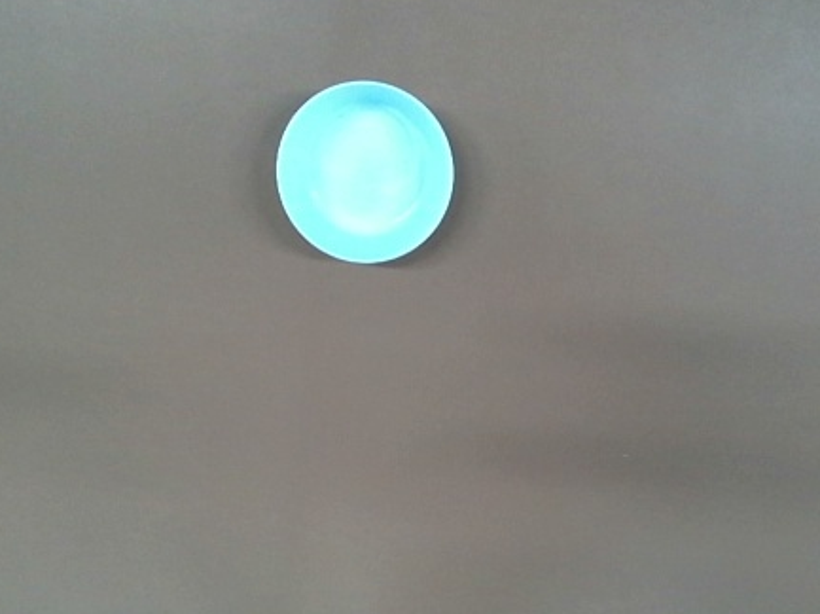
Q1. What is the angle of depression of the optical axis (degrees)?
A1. 76

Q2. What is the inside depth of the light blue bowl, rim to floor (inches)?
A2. 0.9

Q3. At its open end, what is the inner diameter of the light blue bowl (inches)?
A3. 4.5

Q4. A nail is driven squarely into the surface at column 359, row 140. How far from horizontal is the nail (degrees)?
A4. 86

